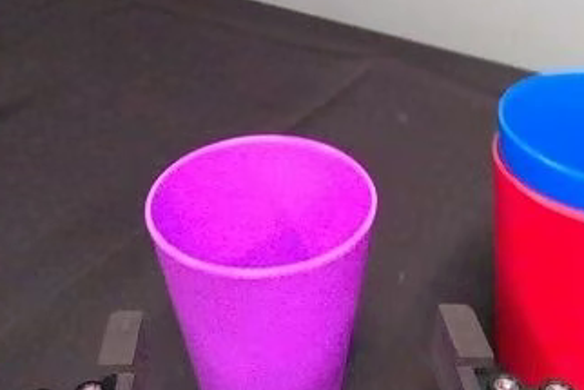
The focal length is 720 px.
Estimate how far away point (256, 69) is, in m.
0.45
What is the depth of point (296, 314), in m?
0.18
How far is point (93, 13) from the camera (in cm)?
55.6
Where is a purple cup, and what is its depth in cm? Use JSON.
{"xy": [260, 220], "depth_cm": 23.7}
